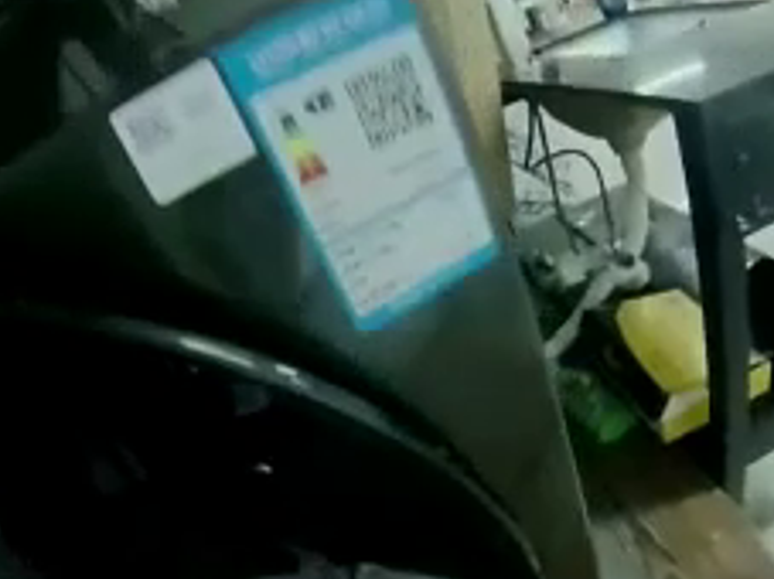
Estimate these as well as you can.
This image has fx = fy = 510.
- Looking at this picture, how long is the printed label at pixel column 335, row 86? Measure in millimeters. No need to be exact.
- Around 109 mm long.
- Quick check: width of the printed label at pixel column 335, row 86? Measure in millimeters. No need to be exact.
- 63 mm or so.
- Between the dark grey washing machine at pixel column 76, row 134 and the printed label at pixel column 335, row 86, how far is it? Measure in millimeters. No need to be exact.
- That's roughly 87 mm.
